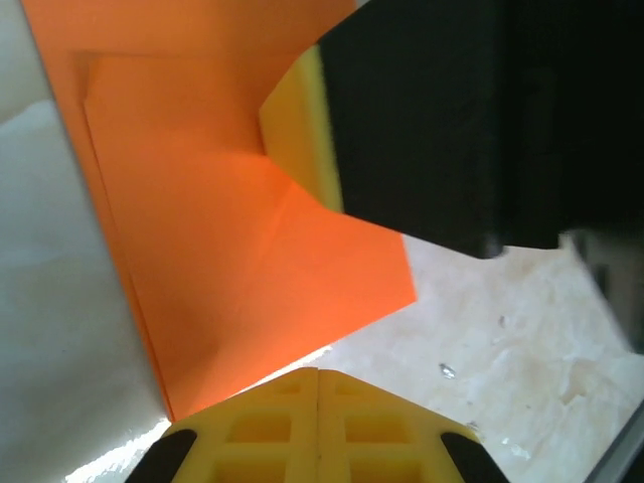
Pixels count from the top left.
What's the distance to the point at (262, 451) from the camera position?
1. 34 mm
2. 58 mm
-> 2
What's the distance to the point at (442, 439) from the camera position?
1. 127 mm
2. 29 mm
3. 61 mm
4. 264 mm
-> 3
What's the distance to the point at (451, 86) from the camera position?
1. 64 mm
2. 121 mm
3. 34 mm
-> 1
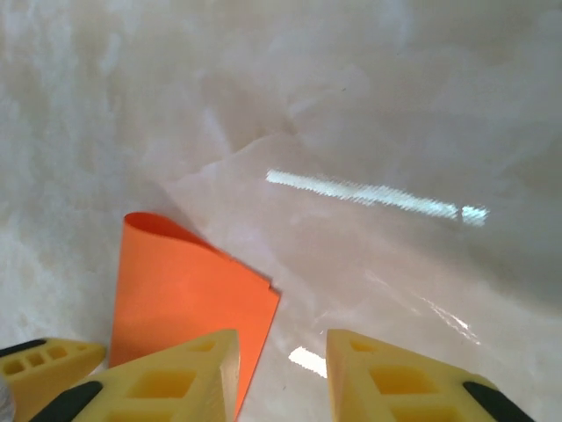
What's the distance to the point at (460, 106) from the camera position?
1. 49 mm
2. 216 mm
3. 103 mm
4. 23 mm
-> 3
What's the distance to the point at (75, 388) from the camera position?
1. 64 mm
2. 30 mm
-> 1
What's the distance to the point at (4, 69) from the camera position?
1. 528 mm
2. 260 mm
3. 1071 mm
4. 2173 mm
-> 2
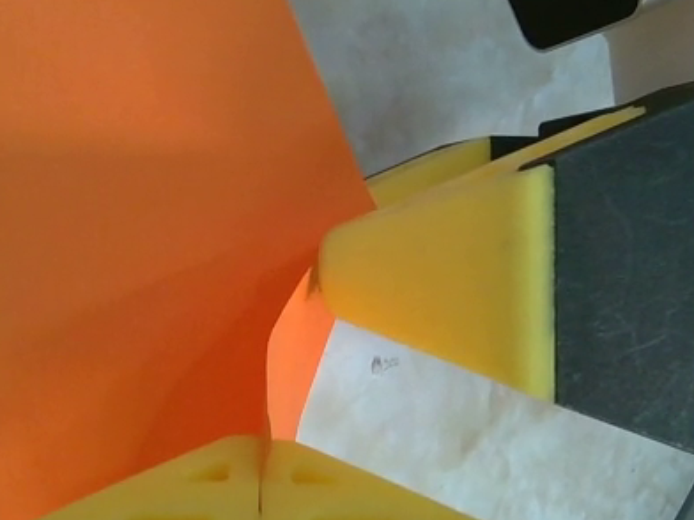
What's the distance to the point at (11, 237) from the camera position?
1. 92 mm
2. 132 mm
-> 2
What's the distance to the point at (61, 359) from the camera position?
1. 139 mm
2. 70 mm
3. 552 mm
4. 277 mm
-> 1
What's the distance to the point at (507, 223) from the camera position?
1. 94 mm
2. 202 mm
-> 1
